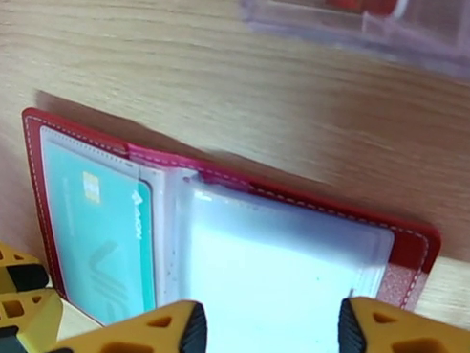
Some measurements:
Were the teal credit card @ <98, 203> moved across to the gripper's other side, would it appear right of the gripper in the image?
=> yes
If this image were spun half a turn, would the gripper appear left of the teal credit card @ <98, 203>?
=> yes
